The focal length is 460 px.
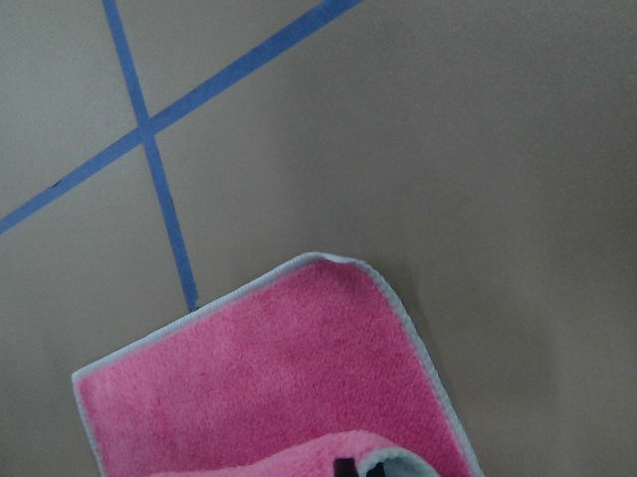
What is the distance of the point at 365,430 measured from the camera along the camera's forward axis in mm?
207

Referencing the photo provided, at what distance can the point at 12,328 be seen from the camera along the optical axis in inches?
13.70

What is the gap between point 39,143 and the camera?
31.7 centimetres

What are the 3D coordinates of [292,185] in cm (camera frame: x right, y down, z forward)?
(-1.3, -2.5, 22.1)

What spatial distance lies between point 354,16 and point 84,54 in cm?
18.7

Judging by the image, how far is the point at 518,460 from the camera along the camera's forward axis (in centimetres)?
18.0

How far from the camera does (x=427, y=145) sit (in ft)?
0.621

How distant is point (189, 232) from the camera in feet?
0.836

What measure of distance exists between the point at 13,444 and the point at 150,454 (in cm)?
16.4

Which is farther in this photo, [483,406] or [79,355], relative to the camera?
[79,355]

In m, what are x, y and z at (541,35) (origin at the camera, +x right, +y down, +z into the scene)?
(0.081, -0.074, 0.167)

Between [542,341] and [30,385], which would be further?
[30,385]

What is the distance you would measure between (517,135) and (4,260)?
363mm

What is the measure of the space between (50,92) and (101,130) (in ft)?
0.194

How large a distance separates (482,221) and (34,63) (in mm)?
314

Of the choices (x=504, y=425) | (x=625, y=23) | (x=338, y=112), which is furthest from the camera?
(x=338, y=112)

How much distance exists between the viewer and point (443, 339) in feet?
0.627

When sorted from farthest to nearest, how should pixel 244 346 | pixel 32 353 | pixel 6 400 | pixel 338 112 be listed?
pixel 6 400
pixel 32 353
pixel 244 346
pixel 338 112

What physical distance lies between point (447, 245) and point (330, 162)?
6.5cm

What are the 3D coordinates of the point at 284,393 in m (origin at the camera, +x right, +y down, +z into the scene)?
(-0.017, 0.078, 0.228)

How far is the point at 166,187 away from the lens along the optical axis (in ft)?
0.856

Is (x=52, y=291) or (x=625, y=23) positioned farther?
(x=52, y=291)

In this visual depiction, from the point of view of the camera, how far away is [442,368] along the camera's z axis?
19.2cm
